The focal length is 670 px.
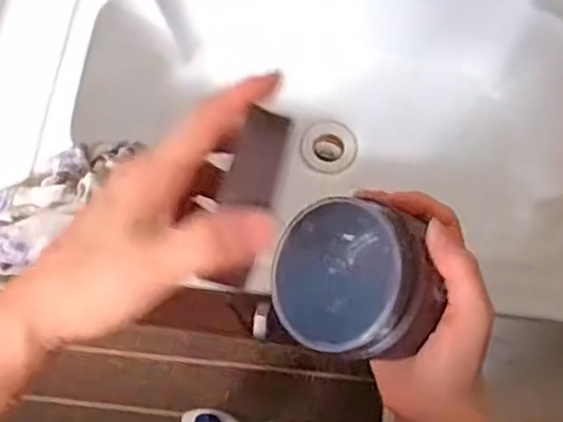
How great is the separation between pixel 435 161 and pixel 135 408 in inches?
33.97

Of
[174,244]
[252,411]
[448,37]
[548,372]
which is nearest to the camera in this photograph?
[174,244]

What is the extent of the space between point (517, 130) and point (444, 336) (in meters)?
0.435

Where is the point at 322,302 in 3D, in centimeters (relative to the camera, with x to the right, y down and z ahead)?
(2.1, 4.5, 33.8)

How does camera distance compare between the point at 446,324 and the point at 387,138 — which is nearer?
the point at 446,324

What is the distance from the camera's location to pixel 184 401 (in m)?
1.360

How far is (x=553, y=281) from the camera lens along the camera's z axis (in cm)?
57.0

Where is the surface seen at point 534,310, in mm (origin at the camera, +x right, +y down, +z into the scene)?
(219, 86, 573)

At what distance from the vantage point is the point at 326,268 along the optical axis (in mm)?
339

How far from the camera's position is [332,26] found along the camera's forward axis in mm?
724

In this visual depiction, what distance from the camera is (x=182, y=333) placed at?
1314 millimetres

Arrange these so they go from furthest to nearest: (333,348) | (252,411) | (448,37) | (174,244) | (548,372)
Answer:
(252,411) > (548,372) > (448,37) > (333,348) > (174,244)

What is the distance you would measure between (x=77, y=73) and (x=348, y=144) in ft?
1.000

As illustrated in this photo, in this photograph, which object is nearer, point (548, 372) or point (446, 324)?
point (446, 324)

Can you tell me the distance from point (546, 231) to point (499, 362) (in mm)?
287

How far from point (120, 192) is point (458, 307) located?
0.577 feet

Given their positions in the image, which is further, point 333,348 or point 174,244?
point 333,348

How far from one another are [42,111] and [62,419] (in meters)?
0.841

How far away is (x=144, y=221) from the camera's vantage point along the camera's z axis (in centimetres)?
27.7

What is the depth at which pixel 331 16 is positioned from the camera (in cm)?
71.8

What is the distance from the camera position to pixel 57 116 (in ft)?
2.110

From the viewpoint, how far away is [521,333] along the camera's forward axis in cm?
79.7

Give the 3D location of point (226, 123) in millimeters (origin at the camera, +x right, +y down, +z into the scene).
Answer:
(-24, -39, 297)
